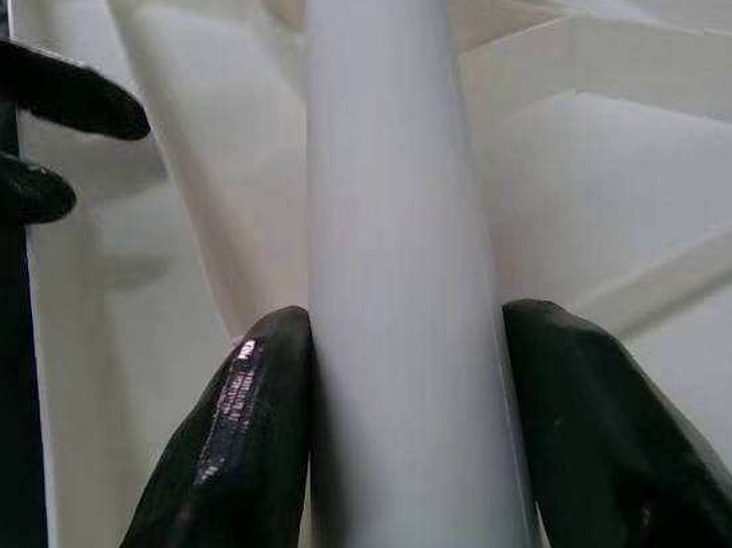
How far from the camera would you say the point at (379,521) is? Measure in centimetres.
7.0 centimeters
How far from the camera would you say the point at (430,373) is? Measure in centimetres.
7.7 centimeters
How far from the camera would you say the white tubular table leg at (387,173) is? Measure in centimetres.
9.4 centimeters
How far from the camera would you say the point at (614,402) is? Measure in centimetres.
6.1 centimeters
